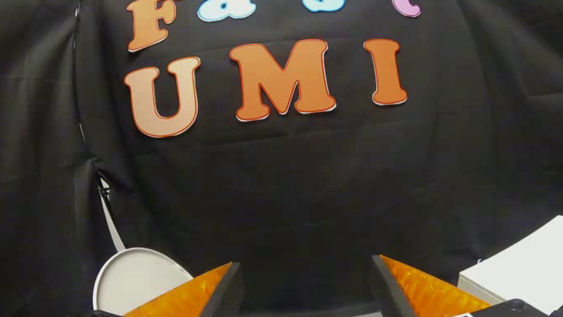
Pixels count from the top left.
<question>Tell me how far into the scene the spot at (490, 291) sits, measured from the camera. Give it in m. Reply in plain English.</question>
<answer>The spot at (490, 291) is at a depth of 0.416 m.</answer>
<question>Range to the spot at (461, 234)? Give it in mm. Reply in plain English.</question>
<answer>Relative to the camera, the spot at (461, 234) sits at a depth of 1133 mm.</answer>
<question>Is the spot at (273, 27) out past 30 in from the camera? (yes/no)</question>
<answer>Yes</answer>
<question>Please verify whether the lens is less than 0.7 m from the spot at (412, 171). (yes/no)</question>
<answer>No</answer>
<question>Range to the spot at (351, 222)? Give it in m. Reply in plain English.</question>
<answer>The spot at (351, 222) sits 1.134 m from the camera.</answer>
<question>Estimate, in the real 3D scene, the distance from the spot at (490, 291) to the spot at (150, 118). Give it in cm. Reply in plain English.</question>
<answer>The real-world distance between the spot at (490, 291) and the spot at (150, 118) is approximately 134.3 cm.</answer>
